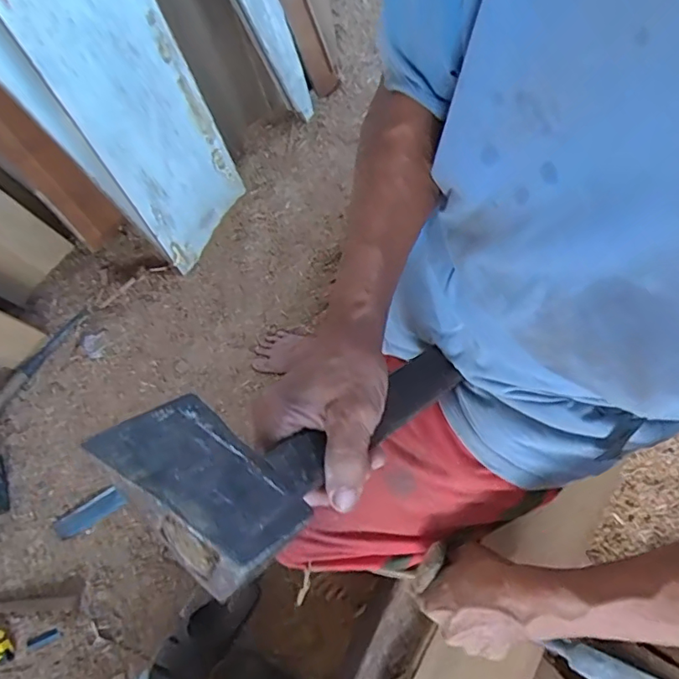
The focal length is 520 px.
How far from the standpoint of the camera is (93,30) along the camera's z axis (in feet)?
2.884

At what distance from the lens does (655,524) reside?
87.1 cm

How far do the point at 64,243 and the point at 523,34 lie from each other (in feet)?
4.163

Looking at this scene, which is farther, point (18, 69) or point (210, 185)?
point (210, 185)

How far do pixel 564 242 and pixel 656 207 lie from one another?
6.2 centimetres

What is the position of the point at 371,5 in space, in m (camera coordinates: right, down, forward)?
(0.100, -1.035, 1.606)

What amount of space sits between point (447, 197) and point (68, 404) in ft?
3.558

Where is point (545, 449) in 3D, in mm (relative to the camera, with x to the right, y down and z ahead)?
(186, 100, 469)

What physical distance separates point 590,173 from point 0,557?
1328 mm

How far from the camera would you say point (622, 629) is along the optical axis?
0.397 metres

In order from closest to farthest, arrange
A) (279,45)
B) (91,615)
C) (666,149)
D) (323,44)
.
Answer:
(666,149)
(91,615)
(279,45)
(323,44)

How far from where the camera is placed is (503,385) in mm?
459

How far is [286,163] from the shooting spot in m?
1.414

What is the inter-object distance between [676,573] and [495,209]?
0.959ft

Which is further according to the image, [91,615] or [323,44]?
[323,44]

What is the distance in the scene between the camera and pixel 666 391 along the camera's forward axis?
1.019 ft

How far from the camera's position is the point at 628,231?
0.250 m

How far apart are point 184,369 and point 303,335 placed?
0.992 ft

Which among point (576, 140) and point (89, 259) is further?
point (89, 259)

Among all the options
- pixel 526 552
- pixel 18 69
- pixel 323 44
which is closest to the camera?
pixel 526 552

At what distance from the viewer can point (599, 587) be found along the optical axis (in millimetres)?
402

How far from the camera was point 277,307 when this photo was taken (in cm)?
133.9

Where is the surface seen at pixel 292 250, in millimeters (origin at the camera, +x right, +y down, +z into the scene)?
(-123, -235, 1365)
